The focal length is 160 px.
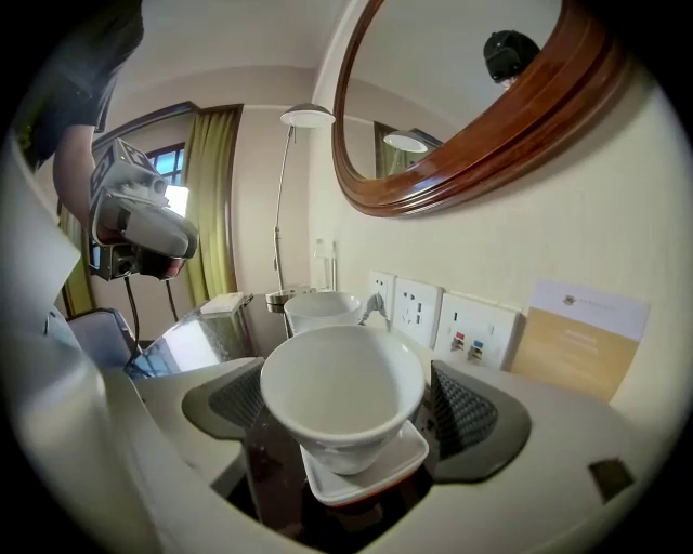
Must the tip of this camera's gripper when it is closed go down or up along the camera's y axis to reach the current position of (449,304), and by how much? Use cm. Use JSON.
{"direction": "up", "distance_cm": 2.5}

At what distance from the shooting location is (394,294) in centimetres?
27.9

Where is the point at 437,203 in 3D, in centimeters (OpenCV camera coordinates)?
(9.9, -8.6, 15.9)

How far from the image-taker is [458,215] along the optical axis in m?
0.157

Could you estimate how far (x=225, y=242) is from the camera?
3.320 ft

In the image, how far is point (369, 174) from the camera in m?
0.312

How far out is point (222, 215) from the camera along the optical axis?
95.8 centimetres

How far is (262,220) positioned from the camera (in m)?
1.087

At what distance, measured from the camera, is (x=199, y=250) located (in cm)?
100.3

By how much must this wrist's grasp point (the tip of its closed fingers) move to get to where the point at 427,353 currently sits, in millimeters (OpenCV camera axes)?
(119, 53, 105)

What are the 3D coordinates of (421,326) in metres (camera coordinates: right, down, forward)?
(0.104, 0.066, 0.219)

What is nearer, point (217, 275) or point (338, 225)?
point (338, 225)

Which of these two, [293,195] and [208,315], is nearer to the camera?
[208,315]

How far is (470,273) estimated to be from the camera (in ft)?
0.496

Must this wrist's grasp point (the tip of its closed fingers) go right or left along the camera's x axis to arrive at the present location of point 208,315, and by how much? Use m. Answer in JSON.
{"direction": "left", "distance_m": 0.463}

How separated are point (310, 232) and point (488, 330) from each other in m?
1.180

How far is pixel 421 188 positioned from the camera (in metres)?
0.173

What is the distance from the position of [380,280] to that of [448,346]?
176 millimetres

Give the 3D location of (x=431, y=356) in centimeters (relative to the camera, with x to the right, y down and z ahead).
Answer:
(11.5, 10.7, 20.3)

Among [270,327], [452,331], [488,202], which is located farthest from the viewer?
[270,327]

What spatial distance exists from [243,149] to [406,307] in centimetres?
154.4

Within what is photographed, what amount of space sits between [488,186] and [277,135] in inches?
61.09

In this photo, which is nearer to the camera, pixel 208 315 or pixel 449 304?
pixel 449 304

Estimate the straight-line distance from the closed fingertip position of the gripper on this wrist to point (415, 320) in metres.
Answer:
0.163

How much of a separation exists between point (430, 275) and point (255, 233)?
1248 millimetres

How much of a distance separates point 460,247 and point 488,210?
50mm

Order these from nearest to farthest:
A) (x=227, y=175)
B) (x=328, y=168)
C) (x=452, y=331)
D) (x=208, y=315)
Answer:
(x=452, y=331) < (x=208, y=315) < (x=328, y=168) < (x=227, y=175)
